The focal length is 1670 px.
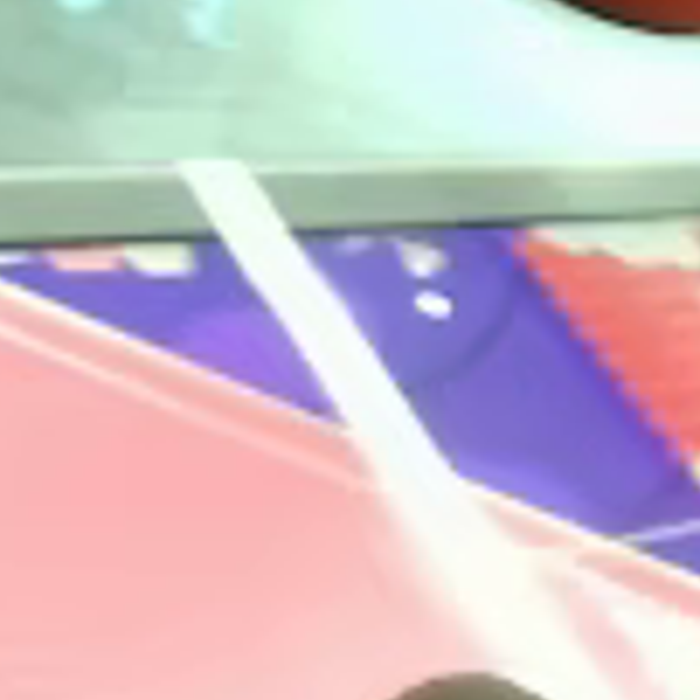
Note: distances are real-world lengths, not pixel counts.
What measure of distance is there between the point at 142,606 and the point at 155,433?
0.440 feet

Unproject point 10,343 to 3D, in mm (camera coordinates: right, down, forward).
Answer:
(-191, -3, 951)

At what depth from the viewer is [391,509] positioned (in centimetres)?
92.3

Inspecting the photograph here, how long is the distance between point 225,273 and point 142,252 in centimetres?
5.3

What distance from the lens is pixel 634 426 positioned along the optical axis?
3.452 feet

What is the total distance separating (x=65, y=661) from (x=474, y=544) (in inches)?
9.96

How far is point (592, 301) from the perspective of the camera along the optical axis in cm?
115.8

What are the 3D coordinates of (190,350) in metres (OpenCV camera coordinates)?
(-0.094, 0.000, 0.992)

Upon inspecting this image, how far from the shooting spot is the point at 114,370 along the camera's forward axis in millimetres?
955

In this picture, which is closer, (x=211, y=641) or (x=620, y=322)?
(x=211, y=641)

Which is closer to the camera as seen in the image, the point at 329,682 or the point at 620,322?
the point at 329,682

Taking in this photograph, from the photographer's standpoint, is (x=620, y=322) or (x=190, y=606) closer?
(x=190, y=606)

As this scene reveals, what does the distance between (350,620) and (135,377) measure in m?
0.205

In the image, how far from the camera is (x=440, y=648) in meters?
0.845

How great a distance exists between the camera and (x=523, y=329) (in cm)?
110.7

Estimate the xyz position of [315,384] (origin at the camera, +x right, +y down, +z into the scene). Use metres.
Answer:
(-0.021, 0.021, 0.998)

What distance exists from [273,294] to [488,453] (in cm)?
17.7

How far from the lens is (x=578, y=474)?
0.995 metres

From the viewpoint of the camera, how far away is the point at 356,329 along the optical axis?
3.460ft

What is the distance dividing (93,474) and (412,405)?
0.216m

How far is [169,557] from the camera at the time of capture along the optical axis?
0.847 m
